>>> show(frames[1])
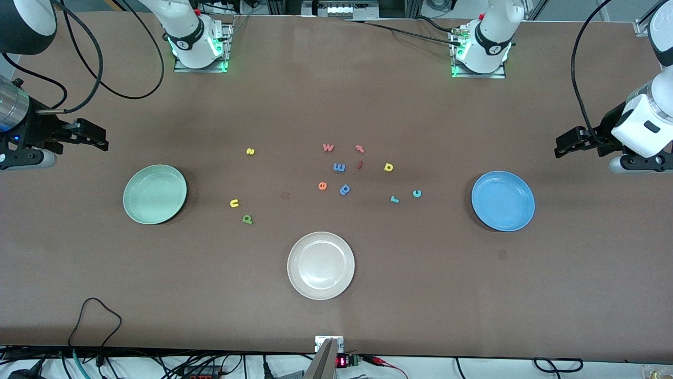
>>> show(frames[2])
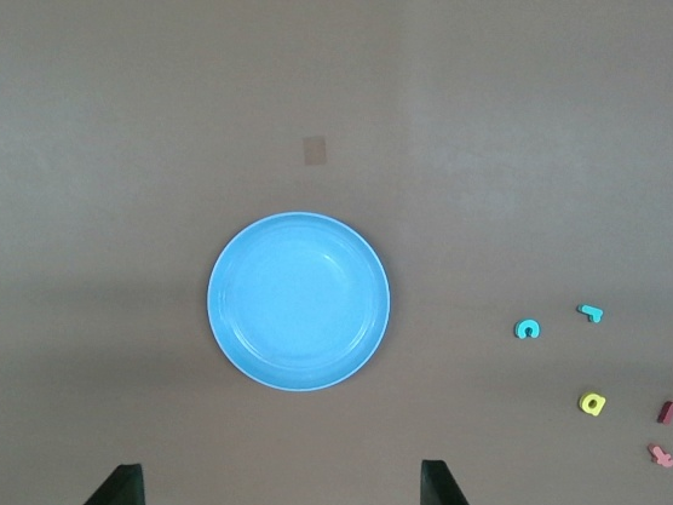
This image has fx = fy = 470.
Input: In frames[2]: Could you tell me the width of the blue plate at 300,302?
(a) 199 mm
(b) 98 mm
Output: a
